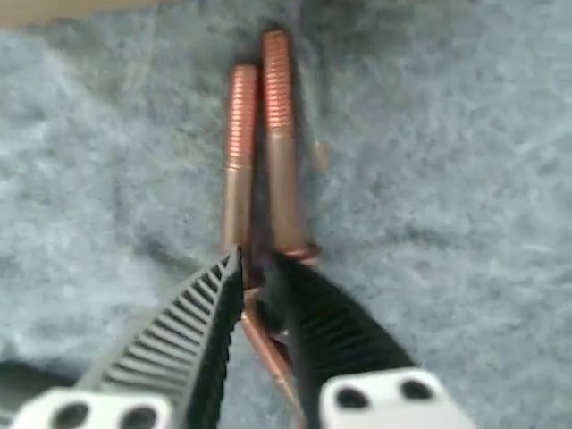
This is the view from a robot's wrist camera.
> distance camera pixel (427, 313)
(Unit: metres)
0.139 m
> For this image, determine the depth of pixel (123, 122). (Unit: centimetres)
11.6 cm
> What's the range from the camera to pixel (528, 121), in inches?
4.7 in
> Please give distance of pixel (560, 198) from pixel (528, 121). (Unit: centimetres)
2.8 cm
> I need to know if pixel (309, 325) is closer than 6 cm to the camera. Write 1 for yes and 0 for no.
0
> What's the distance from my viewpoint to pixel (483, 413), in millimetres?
154 mm
